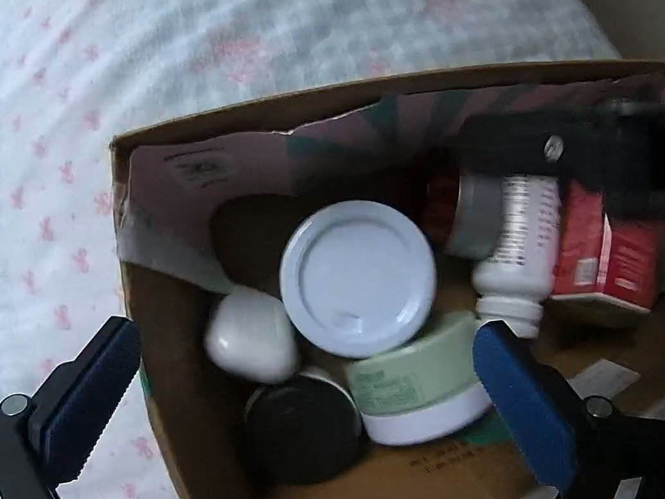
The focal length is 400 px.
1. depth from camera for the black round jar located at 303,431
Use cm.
15.7 centimetres
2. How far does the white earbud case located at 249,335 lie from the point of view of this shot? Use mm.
167 millimetres
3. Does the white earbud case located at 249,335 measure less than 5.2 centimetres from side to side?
yes
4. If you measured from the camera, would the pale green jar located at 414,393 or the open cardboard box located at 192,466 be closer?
the open cardboard box
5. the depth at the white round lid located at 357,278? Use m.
0.167 metres
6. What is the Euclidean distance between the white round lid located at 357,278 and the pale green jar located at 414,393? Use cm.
5.5 centimetres
